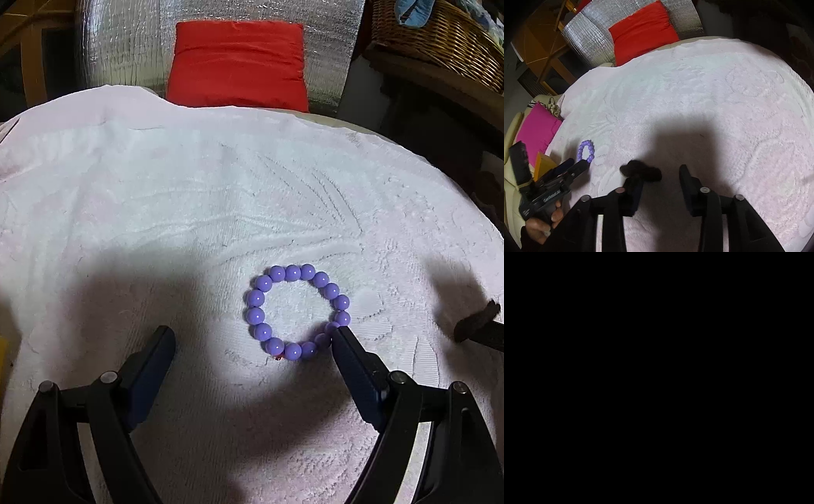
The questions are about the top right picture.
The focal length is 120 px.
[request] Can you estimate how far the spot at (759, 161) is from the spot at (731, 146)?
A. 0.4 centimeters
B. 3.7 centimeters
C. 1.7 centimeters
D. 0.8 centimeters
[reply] B. 3.7 centimeters
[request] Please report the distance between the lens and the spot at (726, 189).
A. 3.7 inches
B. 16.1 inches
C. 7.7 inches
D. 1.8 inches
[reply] A. 3.7 inches
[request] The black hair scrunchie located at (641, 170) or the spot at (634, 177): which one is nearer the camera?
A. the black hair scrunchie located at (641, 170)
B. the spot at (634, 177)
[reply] B. the spot at (634, 177)
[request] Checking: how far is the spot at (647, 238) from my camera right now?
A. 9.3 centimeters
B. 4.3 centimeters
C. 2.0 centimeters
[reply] A. 9.3 centimeters
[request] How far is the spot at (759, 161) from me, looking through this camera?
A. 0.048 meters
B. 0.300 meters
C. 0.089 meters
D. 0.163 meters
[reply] C. 0.089 meters
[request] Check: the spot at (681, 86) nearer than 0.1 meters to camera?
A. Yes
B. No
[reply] B. No
